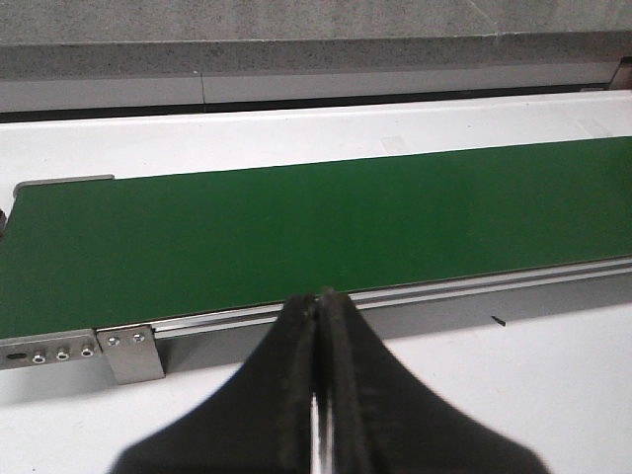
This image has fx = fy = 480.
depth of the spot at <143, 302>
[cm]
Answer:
Looks like 33.0 cm.
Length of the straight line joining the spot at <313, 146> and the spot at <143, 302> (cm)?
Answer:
Straight line: 31.1 cm.
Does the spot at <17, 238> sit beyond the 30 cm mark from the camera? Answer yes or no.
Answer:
yes
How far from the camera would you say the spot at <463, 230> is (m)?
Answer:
Maybe 0.398 m.
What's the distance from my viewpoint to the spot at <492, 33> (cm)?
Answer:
The camera is 60.8 cm from the spot at <492, 33>.
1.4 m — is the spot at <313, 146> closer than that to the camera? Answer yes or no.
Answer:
yes
